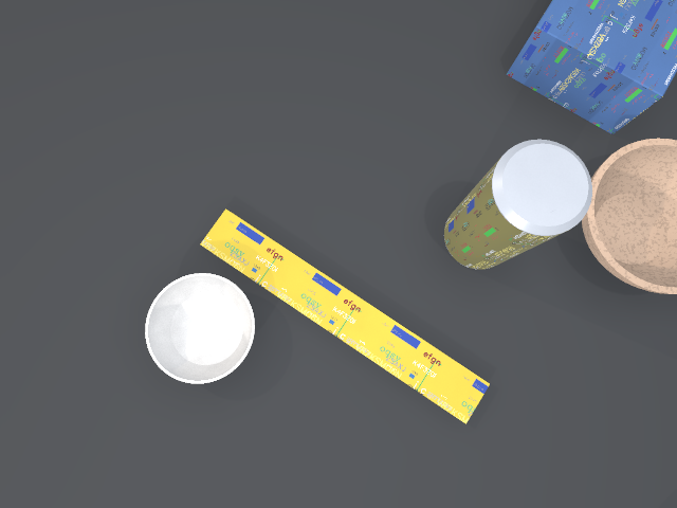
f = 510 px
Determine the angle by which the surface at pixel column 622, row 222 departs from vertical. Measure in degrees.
90
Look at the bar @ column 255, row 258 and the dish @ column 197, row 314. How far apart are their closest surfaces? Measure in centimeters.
1.4
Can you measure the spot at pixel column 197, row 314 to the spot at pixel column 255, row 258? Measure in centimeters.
6.1
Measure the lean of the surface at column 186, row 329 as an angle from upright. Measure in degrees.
90
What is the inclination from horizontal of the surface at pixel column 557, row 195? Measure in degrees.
0
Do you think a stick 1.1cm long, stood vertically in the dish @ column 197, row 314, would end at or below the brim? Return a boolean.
true
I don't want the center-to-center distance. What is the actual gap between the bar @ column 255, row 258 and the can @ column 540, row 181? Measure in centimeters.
6.5
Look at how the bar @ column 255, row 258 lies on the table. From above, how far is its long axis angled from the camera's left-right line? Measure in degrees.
34
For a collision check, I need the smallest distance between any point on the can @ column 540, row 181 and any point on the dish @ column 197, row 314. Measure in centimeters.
15.3
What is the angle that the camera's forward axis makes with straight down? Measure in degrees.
10
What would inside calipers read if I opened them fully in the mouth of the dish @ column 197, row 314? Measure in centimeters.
7.4
